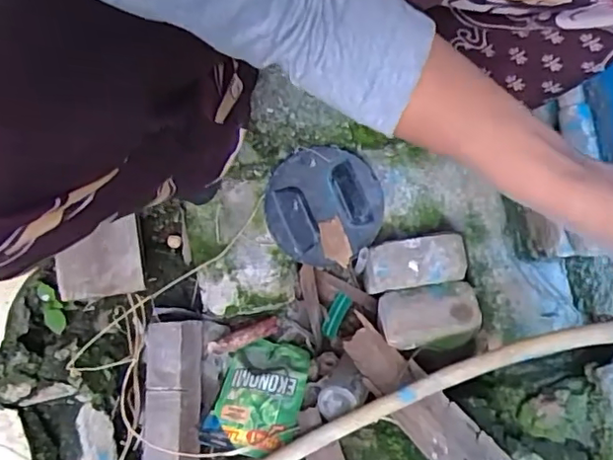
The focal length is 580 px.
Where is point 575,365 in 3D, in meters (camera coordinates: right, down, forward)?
(0.290, 0.146, 0.634)

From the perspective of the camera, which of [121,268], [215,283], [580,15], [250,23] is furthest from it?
[215,283]

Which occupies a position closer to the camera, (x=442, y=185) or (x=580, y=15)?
(x=580, y=15)

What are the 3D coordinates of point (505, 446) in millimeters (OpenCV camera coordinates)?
(209, 228, 616)

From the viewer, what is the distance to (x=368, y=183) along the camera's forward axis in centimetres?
68.9

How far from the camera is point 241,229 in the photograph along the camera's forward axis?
68.3 cm

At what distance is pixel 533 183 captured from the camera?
1.179 feet

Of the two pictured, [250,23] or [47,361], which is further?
[47,361]

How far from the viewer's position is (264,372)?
2.268 feet

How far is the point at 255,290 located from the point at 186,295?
9.2 centimetres

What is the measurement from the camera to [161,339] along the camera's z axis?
2.235ft

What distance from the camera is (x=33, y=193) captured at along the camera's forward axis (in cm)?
26.7

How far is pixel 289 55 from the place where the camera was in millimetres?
388

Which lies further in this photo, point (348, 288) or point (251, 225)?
point (348, 288)

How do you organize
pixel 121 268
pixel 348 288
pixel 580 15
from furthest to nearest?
pixel 348 288 > pixel 121 268 > pixel 580 15

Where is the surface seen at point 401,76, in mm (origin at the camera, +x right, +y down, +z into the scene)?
(61, -99, 377)

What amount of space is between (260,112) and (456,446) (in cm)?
42.5

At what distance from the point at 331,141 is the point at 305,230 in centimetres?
10.9

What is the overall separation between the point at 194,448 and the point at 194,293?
7.09 inches

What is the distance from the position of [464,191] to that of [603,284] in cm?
18.0

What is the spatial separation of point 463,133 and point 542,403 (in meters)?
0.36

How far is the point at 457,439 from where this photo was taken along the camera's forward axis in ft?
2.03

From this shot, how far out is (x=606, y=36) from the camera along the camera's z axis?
40.2cm
